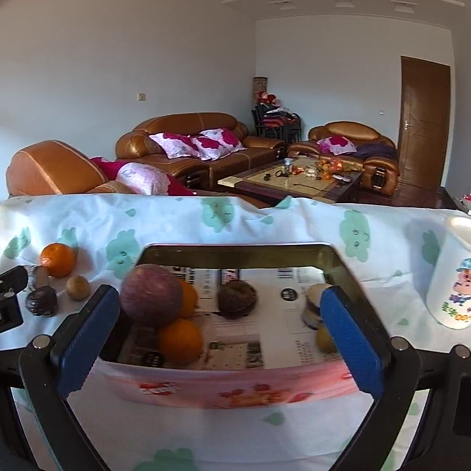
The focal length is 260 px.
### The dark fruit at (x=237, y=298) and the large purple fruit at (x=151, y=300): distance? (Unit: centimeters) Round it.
about 9 cm

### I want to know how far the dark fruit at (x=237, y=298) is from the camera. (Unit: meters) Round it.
about 0.22 m

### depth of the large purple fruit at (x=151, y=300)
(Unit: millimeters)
about 165 mm

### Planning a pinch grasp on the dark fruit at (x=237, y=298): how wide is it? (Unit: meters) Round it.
about 0.04 m

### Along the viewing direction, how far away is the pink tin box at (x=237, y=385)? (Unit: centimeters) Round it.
about 13 cm

